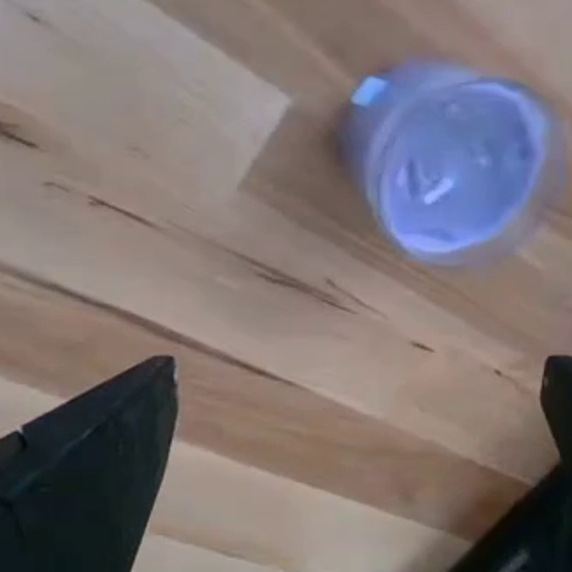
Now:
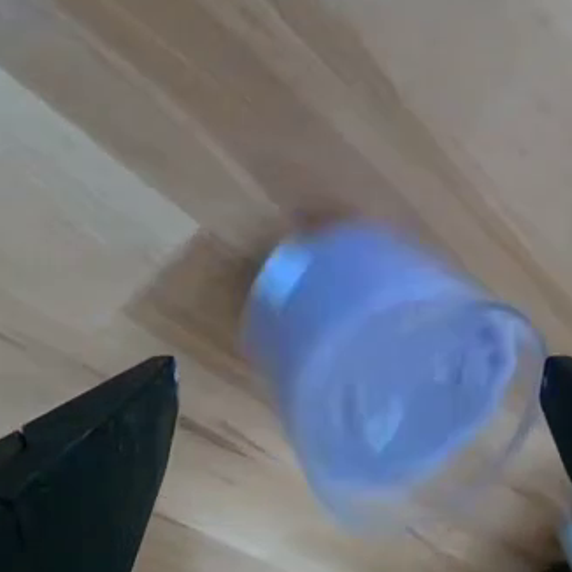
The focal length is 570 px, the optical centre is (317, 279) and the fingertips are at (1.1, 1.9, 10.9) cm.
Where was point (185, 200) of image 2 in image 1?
[279, 81]
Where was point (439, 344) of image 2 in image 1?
[477, 133]
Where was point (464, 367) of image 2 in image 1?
[501, 156]
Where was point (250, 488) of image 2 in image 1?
[360, 342]
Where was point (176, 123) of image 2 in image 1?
[263, 16]
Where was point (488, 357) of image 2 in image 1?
[521, 149]
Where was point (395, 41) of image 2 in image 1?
out of view
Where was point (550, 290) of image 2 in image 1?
out of view
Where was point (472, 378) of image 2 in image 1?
[510, 165]
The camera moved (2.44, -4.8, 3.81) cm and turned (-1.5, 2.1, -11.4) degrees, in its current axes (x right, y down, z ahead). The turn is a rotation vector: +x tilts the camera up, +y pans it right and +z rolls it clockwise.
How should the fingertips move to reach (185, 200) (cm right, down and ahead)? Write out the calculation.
Match in image 1: (279, 81)
Lens distortion: small
Without the rotation = (279, 81) rotated by (1.5, -2.1, 11.4) degrees = (300, 58)
Shift in y = 58 − 200 = -142 px
Pixels from centre = 58 − 279 = -221 px
Depth = (focal length × move down − pixels from centre × move ahead) / shift = (570 × (-4.8) − (-221) × 3.81) / (-142) = (-2736 − (-842.01)) / (-142) = -1893.99 / (-142) = 13.3 cm
Right of the camera = (x − centre x) × depth / focal length = (185 − 317) × 13.3 / 570 = -3.1 cm
Down from the camera = (y − centre y) × depth / focal length = (200 − 279) × 13.3 / 570 = -1.8 cm
From the fingertips = (right, down, depth) − fingertips = (-3.1, -1.8, 13.3) − (1.1, 1.9, 10.9) = (-4.2, -3.7, 2.4) cm
Would the fingertips close on that exact spot? no
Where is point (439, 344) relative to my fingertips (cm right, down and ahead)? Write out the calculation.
Match in image 1: (477, 133)
Lens distortion: small
Without the rotation = (477, 133) rotated by (1.5, -2.1, 11.4) degrees = (483, 151)
Shift in y = 151 − 344 = -193 px
Pixels from centre = 151 − 279 = -128 px
Depth = (focal length × move down − pixels from centre × move ahead) / shift = (570 × (-4.8) − (-128) × 3.81) / (-193) = (-2736 − (-487.68)) / (-193) = -2248.32 / (-193) = 11.6 cm
Right of the camera = (x − centre x) × depth / focal length = (439 − 317) × 11.6 / 570 = 2.5 cm
Down from the camera = (y − centre y) × depth / focal length = (344 − 279) × 11.6 / 570 = 1.3 cm
From the fingertips = (right, down, depth) − fingertips = (2.5, 1.3, 11.6) − (1.1, 1.9, 10.9) = (1.4, -0.6, 0.7) cm
Would the fingertips close on that exact spot? maybe
